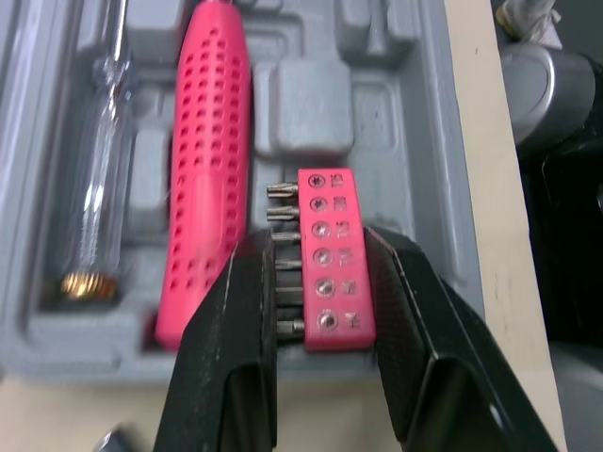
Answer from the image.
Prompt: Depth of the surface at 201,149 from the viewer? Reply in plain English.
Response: The camera sees the surface at 201,149 at a depth of 10.0 centimetres.

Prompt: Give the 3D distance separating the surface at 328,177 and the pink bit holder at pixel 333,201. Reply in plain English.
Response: The distance separating the surface at 328,177 and the pink bit holder at pixel 333,201 is roughly 0.8 centimetres.

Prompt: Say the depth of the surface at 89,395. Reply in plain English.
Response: Relative to the camera, the surface at 89,395 sits at a depth of 9.6 centimetres.

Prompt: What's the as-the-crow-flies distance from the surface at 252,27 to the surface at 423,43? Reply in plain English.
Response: The distance from the surface at 252,27 to the surface at 423,43 is 5.6 centimetres.

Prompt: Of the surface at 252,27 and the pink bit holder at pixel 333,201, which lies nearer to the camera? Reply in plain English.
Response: Comparing the surface at 252,27 and the pink bit holder at pixel 333,201, the smaller distance from the camera belongs to the pink bit holder at pixel 333,201.

